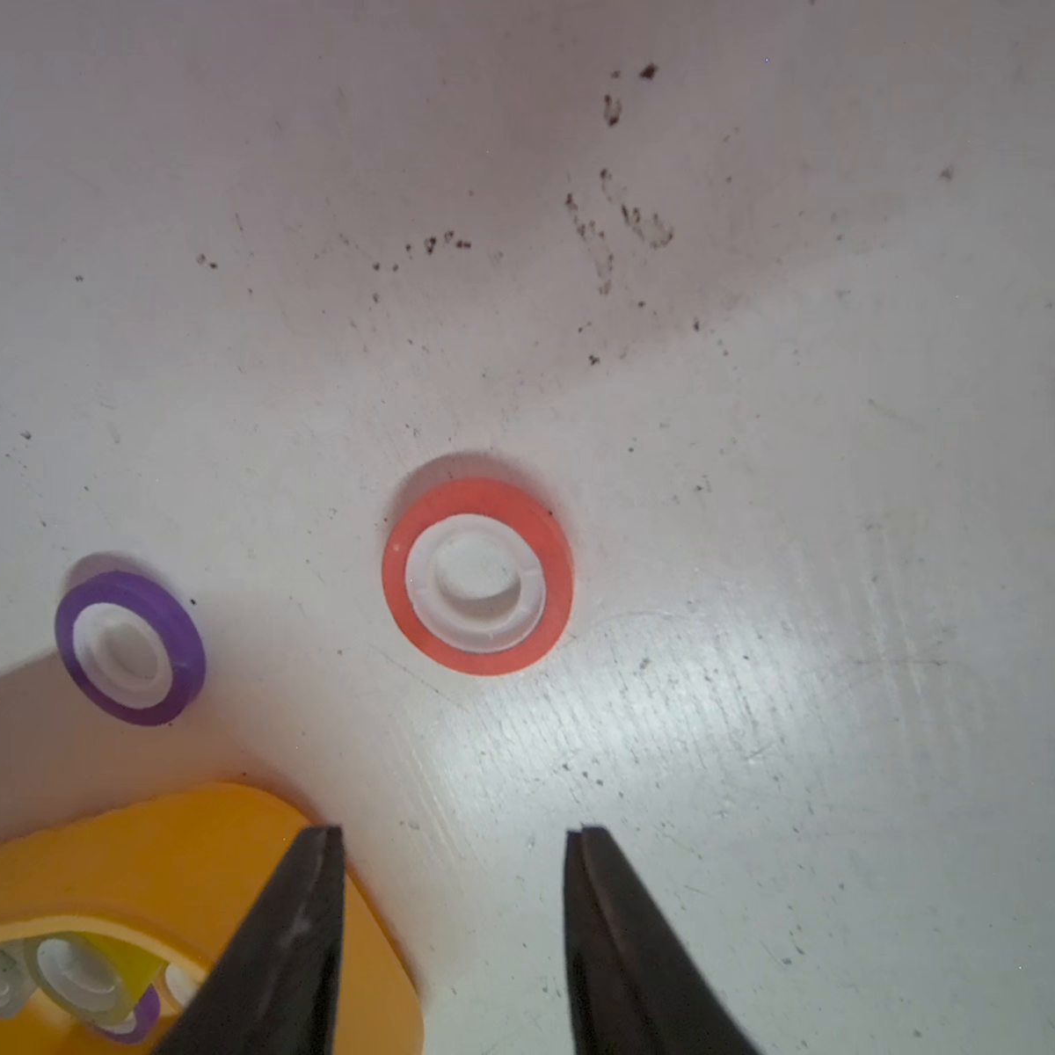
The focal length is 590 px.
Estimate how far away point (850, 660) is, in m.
0.155
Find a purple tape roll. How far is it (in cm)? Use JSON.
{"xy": [133, 653], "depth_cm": 21.5}
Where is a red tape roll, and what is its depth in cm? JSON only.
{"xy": [490, 499], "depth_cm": 16.2}
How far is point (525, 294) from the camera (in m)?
0.145
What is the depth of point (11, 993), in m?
0.243
